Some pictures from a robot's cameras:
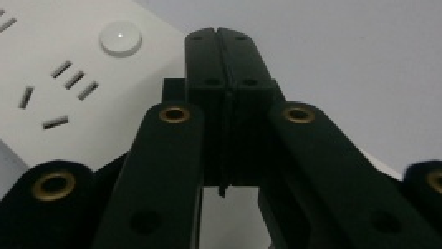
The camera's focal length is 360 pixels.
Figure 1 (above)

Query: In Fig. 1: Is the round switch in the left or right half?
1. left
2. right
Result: 1
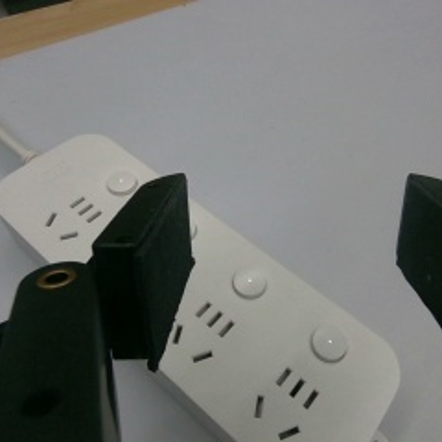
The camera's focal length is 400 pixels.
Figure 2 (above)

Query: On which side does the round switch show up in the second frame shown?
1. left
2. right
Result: 2
